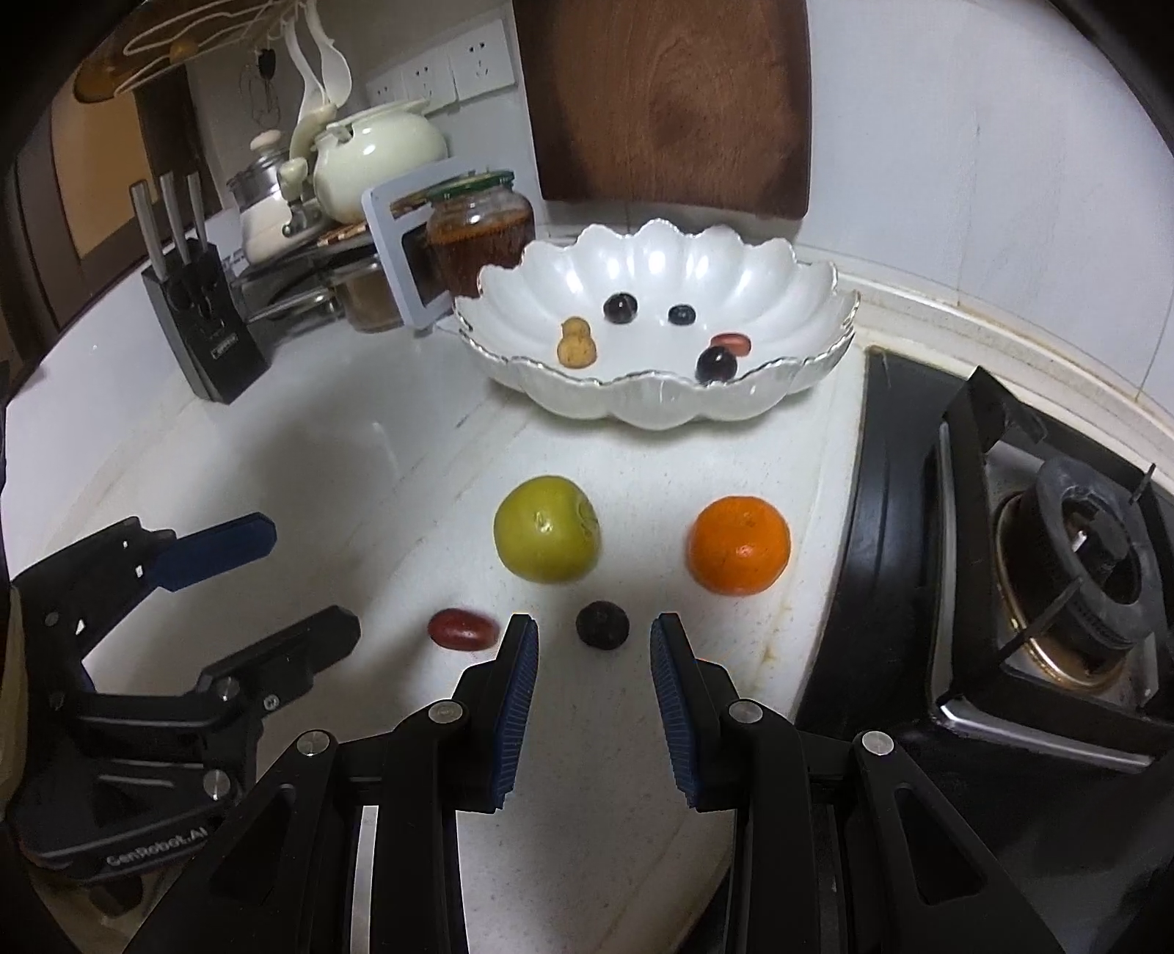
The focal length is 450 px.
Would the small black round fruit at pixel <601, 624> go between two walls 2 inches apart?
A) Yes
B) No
A

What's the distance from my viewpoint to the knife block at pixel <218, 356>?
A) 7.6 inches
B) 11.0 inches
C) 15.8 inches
C

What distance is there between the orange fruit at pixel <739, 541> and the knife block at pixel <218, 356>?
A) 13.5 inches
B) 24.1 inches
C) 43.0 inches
B

